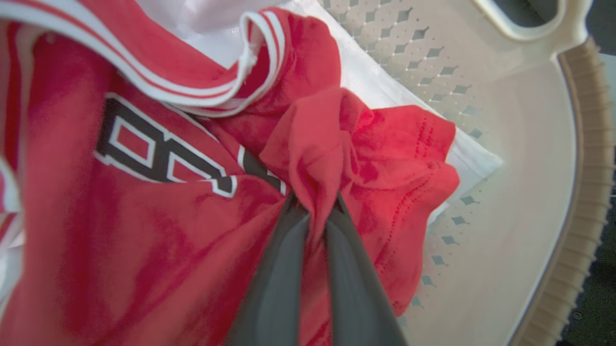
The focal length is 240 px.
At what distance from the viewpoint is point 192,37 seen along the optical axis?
0.458ft

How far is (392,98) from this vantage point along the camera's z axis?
15.1 centimetres

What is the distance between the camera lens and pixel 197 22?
0.439ft

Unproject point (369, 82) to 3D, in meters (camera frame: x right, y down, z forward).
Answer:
(0.039, -0.053, 0.151)

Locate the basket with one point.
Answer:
(529, 192)

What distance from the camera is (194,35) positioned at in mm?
140

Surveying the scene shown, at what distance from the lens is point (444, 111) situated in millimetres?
142

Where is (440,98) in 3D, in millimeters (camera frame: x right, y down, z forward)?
(80, -40, 141)

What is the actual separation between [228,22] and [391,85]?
11.0 cm

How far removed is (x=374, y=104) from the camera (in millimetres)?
150

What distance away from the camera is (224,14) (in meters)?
0.14

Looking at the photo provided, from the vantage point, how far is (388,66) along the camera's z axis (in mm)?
148

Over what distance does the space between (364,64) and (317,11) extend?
0.04 m
